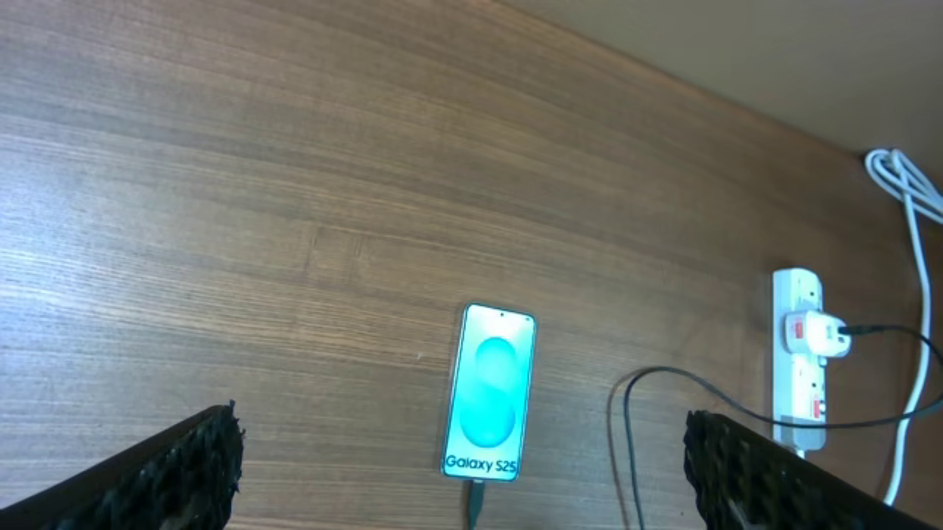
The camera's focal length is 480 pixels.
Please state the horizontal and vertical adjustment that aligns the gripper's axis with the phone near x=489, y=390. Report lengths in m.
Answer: right 0.015, down 0.209
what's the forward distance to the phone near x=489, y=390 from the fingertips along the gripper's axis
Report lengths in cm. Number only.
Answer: 25.5
